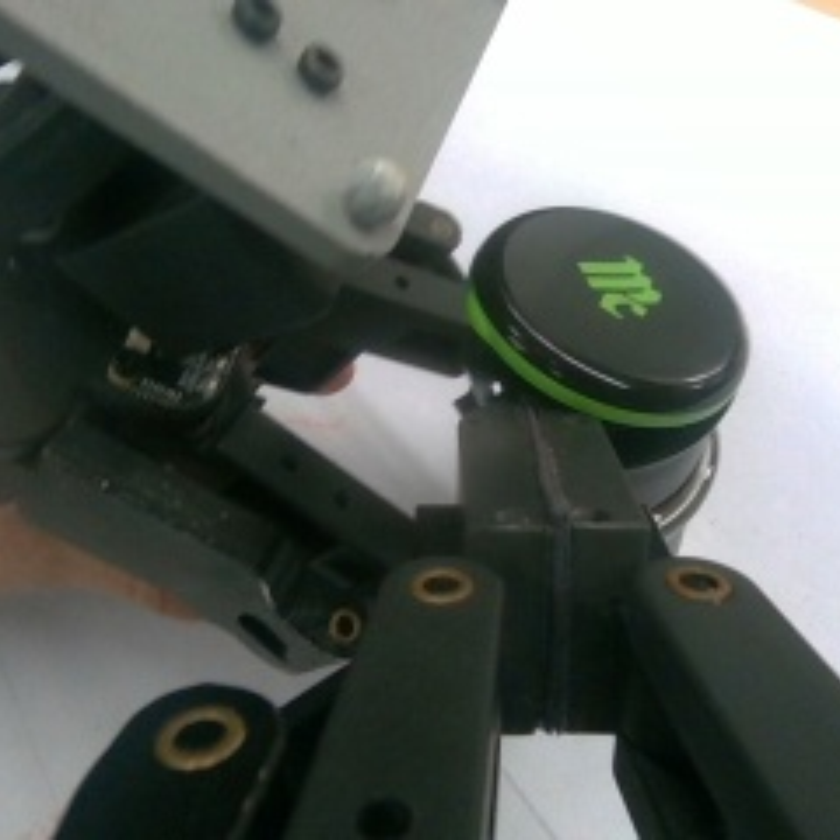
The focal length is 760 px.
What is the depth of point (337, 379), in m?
0.172
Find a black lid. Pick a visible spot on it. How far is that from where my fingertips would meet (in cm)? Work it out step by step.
Where the fingertips would meet: at (514, 463), depth ≈ 11.2 cm
Black lid: at (642, 355), depth ≈ 12.5 cm
Forward = object depth - fingertip depth = 12.5 - 11.2 = 1.3 cm
Right of the fingertips ≈ 2.2 cm
Down from the fingertips ≈ -1.7 cm
Total distance = √(forward² + right² + down²) = √(1.3² + 2.2² + (-1.7)²) = 3.1 cm
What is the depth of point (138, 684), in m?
0.201
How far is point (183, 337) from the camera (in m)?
0.079
